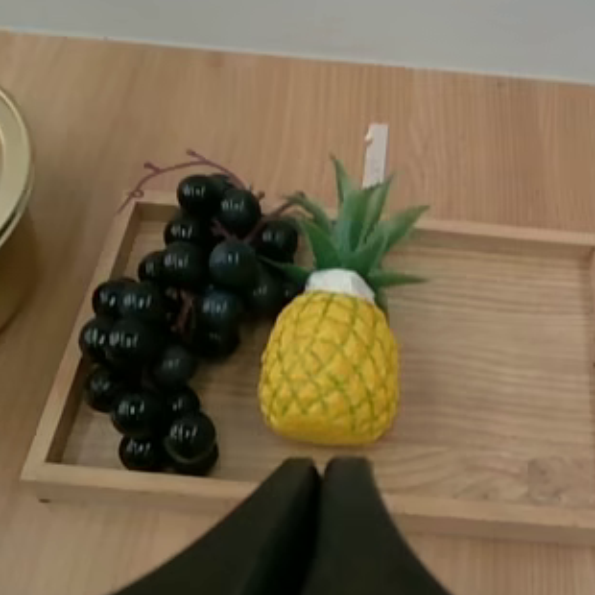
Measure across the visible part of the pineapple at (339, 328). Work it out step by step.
Physical span ≈ 11.7 cm
Opposite edges: (318, 442), (366, 187)
Span in the image = √((366 − 318)² + (442 − 187)²) = 259 px
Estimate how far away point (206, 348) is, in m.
0.34
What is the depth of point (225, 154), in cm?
44.4
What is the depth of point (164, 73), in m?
0.48
